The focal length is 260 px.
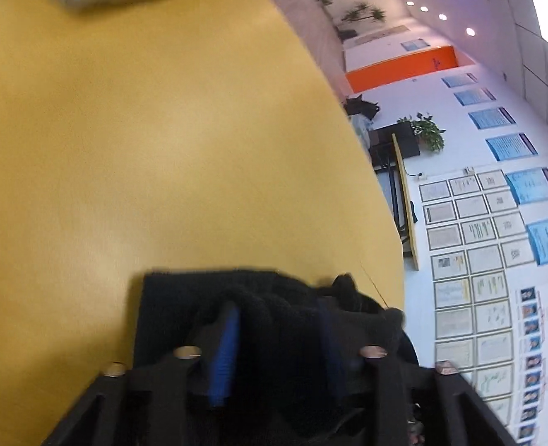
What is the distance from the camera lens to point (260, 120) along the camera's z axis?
0.276 metres

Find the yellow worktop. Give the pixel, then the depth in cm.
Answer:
(168,139), 17.0 cm

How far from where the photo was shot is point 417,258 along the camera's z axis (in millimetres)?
1926

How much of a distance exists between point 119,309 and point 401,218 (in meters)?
2.295

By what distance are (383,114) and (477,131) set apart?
148.4 centimetres

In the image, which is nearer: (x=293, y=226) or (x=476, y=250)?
(x=293, y=226)

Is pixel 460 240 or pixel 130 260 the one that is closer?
pixel 130 260

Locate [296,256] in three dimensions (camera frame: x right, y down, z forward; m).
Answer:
(0.025, 0.037, 0.281)

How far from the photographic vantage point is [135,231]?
0.137 metres

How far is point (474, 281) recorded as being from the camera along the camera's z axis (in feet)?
5.204

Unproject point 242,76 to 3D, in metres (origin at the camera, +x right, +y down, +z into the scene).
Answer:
(-0.038, -0.171, 0.263)

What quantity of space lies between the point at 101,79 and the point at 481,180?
2950mm

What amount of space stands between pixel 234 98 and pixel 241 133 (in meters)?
0.041

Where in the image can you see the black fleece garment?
(276, 309)

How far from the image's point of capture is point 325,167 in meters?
0.412

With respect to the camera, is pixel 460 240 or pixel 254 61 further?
pixel 460 240

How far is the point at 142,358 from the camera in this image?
11.0 centimetres

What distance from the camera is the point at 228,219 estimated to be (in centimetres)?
20.6

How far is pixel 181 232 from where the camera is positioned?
6.51 inches
